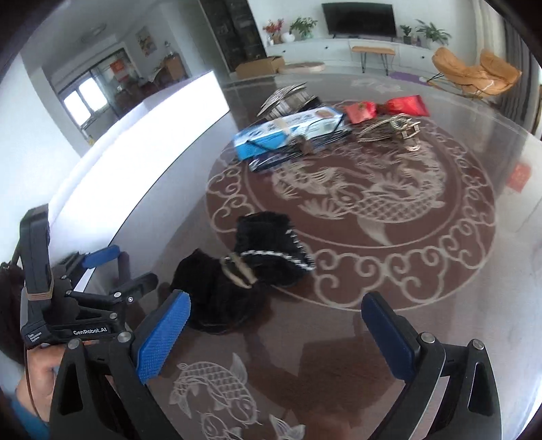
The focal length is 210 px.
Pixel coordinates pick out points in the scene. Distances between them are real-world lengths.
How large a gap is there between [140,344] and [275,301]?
10.4 cm

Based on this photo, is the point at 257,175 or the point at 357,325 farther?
the point at 257,175

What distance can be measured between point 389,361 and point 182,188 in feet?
0.95

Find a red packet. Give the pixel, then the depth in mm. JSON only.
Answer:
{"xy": [386, 108], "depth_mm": 227}

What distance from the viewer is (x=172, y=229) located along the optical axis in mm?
226

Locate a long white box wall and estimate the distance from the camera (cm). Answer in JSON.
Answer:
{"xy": [141, 135], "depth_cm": 25.9}

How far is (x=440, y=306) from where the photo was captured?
10.5 centimetres

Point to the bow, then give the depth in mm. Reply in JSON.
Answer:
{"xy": [250, 267], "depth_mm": 129}

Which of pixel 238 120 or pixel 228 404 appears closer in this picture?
pixel 228 404

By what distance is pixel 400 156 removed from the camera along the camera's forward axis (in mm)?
200

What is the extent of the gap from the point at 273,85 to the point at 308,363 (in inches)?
21.48

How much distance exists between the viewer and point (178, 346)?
0.462 feet

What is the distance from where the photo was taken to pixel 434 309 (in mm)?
106

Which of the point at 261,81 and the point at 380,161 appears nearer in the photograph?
the point at 380,161

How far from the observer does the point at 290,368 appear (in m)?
0.12

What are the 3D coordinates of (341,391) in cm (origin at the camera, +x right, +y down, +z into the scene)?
(4.5, 10.9, 9.6)

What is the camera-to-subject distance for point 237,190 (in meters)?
0.23

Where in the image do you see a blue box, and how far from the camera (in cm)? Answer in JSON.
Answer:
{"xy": [288, 130], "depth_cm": 23.7}

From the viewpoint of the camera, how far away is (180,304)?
98 millimetres

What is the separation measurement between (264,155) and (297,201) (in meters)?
0.09

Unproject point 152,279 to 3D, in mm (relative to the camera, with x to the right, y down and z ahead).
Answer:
(-115, 56, 173)

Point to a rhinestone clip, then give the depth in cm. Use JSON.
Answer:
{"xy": [393, 126], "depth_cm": 19.6}
